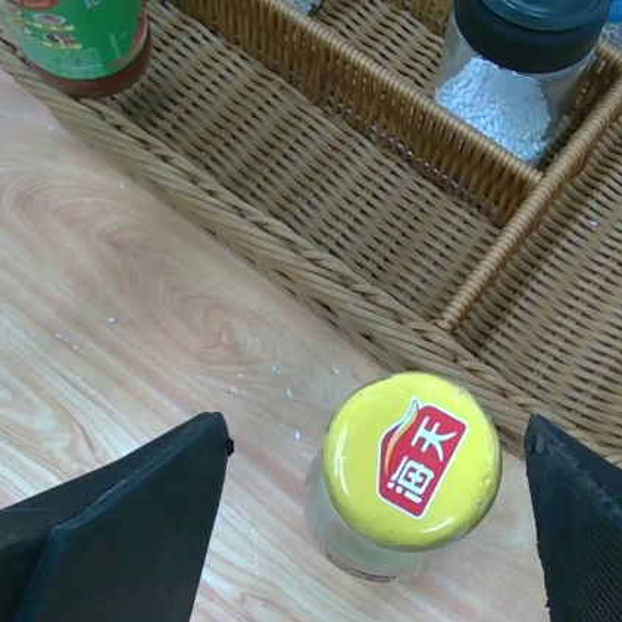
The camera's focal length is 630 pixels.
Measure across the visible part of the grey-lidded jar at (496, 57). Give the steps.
Real size: about 6.1 cm
Edge pixels: (446, 41), (579, 85)
Size in the image = sqrt((579 - 446)^2 + (85 - 41)^2) = 140 px
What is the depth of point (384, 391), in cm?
11.6
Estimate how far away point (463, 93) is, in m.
0.29
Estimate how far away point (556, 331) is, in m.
0.32
